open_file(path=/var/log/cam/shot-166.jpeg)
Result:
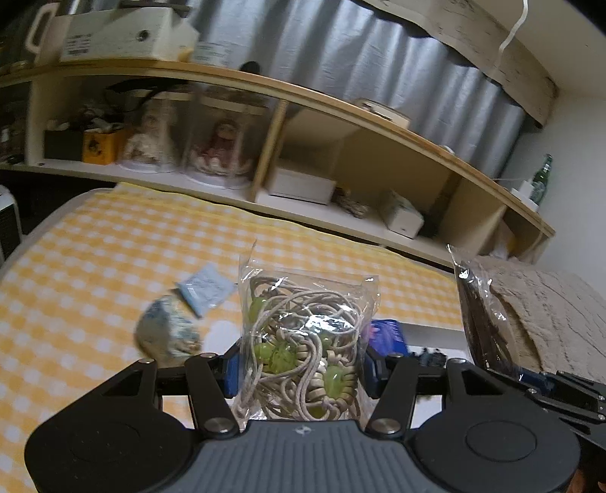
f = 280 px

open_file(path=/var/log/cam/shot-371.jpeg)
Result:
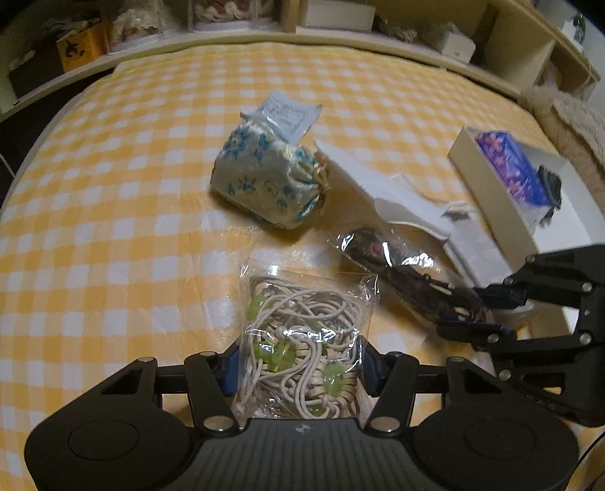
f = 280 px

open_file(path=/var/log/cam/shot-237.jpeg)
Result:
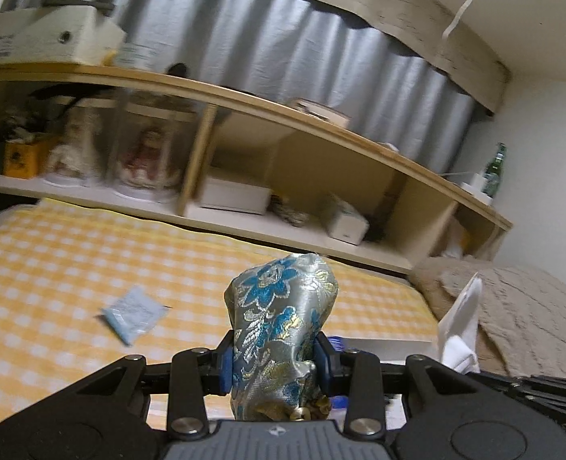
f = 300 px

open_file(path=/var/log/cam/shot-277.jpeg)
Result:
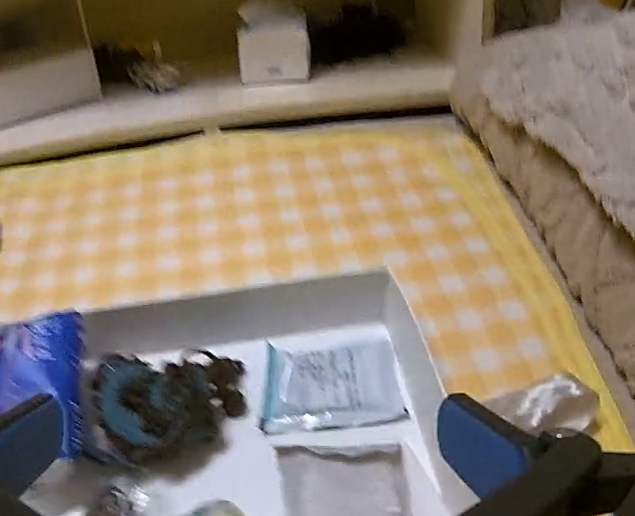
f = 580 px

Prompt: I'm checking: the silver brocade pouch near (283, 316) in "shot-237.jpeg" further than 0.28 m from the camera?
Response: no

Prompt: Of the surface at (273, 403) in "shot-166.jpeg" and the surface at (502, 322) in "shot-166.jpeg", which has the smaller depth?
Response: Going with the surface at (273, 403) in "shot-166.jpeg".

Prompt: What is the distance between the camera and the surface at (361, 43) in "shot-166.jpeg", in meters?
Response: That's 0.658 m.

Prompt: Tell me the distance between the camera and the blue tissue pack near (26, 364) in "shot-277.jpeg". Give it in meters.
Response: That's 0.345 m.

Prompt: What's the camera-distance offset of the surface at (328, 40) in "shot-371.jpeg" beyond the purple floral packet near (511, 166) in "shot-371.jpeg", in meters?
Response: By about 0.171 m.

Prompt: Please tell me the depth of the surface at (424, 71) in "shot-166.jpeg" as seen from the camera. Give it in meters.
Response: About 0.712 m.

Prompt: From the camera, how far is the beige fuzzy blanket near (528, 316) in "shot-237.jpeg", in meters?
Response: The beige fuzzy blanket near (528, 316) in "shot-237.jpeg" sits about 0.498 m away.

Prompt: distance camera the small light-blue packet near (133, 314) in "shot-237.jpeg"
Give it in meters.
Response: I'd say 0.375 m.

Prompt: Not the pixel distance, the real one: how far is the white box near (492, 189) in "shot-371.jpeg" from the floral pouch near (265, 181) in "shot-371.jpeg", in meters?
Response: About 0.249 m, straight-line.

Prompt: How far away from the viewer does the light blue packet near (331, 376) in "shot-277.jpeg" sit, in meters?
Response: 0.402 m from the camera.

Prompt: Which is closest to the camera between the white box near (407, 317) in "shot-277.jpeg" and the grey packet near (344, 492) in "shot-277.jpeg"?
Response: Should be the grey packet.

